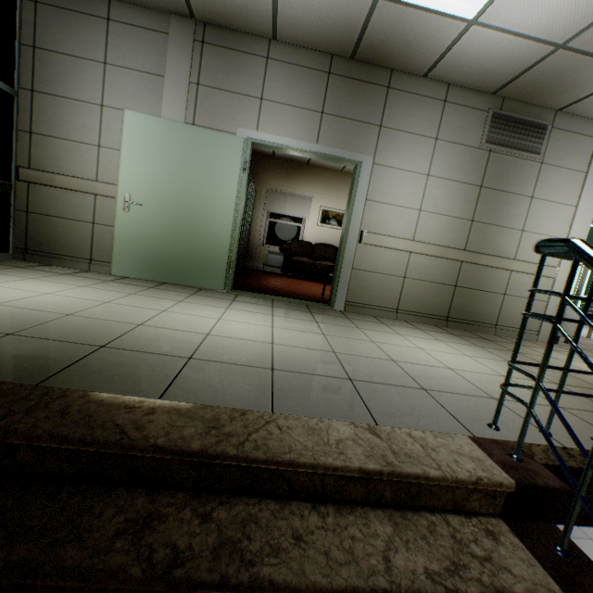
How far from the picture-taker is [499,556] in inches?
40.4

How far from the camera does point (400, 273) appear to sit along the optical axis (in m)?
4.39

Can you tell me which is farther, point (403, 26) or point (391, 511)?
point (403, 26)

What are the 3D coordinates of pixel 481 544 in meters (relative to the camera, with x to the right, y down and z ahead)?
(0.66, 0.89, 1.06)

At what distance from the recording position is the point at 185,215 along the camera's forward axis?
12.7 feet

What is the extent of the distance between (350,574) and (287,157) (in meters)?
8.84

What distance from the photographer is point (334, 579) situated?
2.82 ft

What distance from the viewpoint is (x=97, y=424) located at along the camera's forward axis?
1.07 metres

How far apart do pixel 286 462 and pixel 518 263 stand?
4903 millimetres

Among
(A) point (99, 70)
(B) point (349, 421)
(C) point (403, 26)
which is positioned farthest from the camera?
(A) point (99, 70)

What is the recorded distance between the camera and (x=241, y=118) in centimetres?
388

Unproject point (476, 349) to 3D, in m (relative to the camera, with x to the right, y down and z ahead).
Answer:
(2.05, 0.61, 3.37)

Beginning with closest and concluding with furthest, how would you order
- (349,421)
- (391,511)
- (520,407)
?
(391,511)
(349,421)
(520,407)

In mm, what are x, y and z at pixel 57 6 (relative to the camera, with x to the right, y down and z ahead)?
(-2838, -3445, 3527)

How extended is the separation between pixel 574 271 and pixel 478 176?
12.3ft

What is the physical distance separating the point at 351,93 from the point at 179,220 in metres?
2.83

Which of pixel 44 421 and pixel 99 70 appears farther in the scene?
pixel 99 70

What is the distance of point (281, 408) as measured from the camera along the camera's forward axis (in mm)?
1402

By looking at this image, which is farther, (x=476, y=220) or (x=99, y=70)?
(x=476, y=220)

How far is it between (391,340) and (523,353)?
6.09ft

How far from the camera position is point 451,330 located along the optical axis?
14.3 feet

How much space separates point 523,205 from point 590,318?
3898 millimetres

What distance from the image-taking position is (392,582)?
0.88 m
